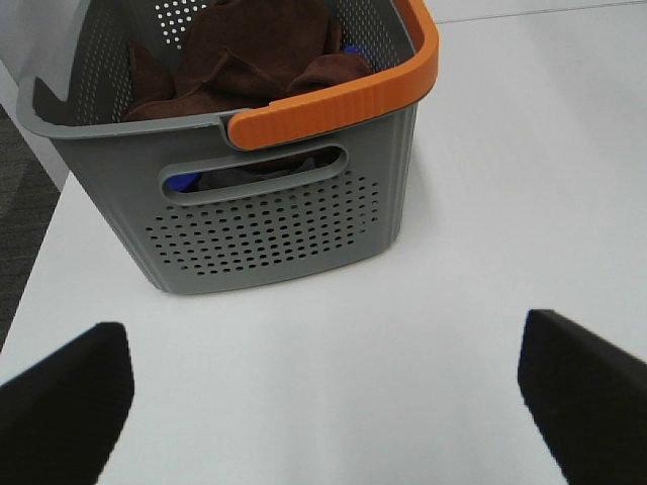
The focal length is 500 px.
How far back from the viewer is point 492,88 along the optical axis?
1.955 ft

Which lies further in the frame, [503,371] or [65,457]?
[503,371]

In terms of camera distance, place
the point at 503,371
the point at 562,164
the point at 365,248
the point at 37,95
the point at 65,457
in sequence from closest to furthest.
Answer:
1. the point at 65,457
2. the point at 37,95
3. the point at 503,371
4. the point at 365,248
5. the point at 562,164

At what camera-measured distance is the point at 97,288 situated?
0.45 meters

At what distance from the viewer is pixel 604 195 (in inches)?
18.63

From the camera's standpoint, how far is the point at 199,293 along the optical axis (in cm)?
42.6

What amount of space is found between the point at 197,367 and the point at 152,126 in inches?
7.90

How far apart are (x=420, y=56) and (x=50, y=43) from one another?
0.46 meters

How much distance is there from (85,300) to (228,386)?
0.521 ft

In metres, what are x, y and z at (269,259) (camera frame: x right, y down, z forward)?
(-0.042, 0.031, 0.398)

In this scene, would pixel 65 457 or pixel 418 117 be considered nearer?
pixel 65 457

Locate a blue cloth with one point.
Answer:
[180,182]

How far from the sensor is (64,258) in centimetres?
47.2

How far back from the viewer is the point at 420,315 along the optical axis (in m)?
0.41

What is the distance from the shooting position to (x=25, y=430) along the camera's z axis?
0.264 ft

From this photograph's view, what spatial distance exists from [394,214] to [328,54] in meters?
0.23

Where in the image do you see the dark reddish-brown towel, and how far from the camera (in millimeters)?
(254, 52), 562 millimeters

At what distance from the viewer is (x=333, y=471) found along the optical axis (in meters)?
0.33

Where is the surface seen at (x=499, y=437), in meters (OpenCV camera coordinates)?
(0.120, 0.146, 0.340)

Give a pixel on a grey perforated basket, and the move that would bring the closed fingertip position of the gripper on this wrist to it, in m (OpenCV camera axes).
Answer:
[274,232], offset (-0.035, -0.022, 0.253)
